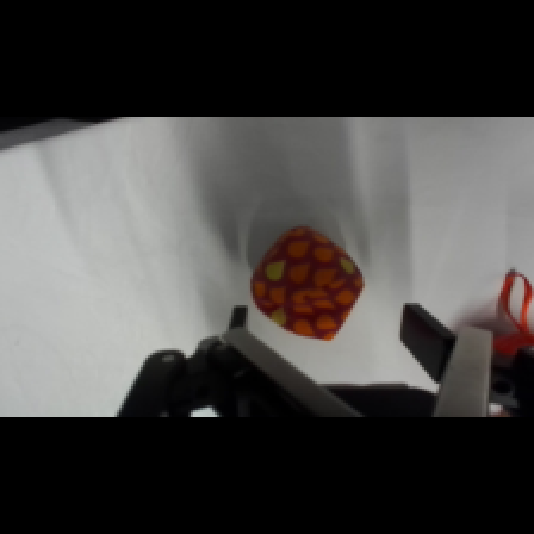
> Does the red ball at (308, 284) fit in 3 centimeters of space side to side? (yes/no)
no
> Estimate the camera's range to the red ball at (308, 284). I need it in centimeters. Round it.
16
